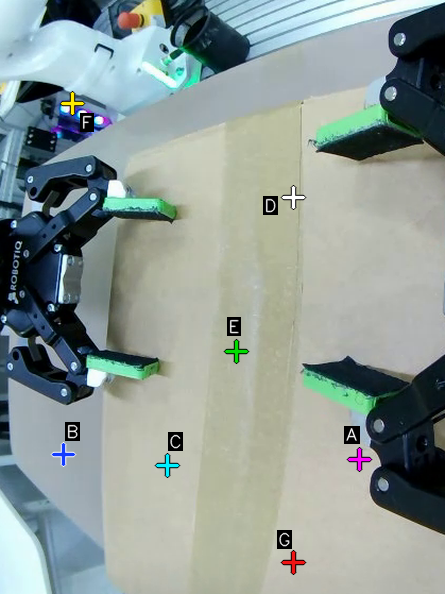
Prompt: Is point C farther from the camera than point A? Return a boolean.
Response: true

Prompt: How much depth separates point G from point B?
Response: 0.362 meters behind.

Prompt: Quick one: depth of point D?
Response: 0.172 meters from the camera.

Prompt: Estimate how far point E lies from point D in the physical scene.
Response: They're about 0.079 meters apart.

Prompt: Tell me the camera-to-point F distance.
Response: Roughly 1.769 meters from the viewpoint.

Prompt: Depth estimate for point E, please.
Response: The camera is 0.190 meters from point E.

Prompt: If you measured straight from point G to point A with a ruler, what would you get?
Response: Approximately 0.070 meters.

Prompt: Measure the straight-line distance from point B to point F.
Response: Around 1.862 meters, point to point.

